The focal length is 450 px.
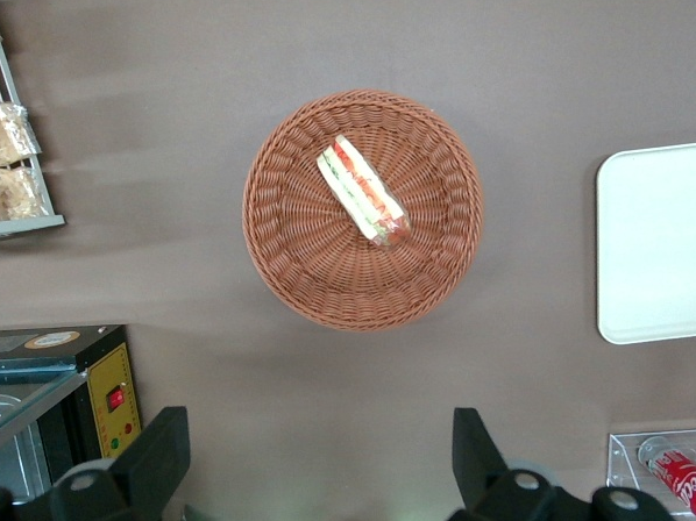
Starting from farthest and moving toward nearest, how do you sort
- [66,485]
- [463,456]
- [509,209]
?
[509,209] → [463,456] → [66,485]

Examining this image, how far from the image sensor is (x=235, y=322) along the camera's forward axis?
0.639m

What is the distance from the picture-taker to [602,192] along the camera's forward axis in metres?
0.588

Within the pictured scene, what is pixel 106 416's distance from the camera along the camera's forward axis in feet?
1.896

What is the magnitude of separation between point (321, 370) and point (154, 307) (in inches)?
9.94

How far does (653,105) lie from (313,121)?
0.434m

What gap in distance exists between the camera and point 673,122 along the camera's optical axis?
1.880 ft

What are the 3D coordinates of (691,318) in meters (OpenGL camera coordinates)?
(0.484, -0.081, -0.618)

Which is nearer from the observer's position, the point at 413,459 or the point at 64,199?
the point at 64,199

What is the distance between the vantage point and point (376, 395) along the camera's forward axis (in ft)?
2.146

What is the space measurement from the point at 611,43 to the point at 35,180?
29.38 inches

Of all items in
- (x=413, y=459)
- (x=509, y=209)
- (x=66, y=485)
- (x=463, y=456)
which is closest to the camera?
(x=66, y=485)

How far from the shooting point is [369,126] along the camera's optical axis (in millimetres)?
568

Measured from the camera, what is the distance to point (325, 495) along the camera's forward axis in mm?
687

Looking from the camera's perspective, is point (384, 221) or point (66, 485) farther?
point (384, 221)

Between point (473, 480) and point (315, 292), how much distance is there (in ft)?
1.605

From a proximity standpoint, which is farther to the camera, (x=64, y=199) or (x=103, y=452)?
(x=64, y=199)

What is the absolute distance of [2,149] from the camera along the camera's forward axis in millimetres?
563

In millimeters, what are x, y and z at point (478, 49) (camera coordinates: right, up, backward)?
(164, 264, -564)

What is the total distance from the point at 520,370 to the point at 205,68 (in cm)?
59.2

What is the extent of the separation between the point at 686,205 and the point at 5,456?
92.0 cm

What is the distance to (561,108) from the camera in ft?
1.884

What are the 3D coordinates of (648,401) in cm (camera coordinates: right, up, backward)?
(44.2, -20.8, -64.4)
